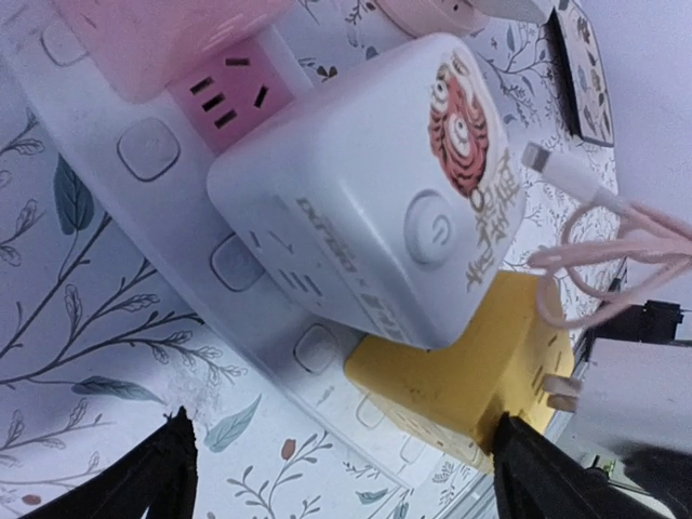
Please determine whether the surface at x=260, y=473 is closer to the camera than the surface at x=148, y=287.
no
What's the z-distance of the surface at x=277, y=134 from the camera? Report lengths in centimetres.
6.3
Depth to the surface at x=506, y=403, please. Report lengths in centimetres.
9.6
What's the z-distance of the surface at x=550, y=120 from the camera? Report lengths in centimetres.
31.4
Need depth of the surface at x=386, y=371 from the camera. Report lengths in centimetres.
11.8
